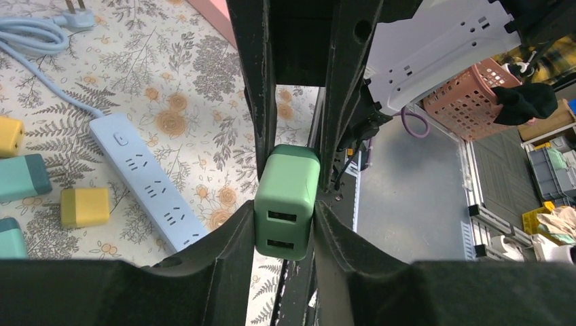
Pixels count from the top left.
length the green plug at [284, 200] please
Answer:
5.5 cm
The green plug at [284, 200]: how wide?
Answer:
2.5 cm
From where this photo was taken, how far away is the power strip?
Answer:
36.6 cm
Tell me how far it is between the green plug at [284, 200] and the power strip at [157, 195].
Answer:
29.5 cm
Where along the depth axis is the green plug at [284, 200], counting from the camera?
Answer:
12.2 cm
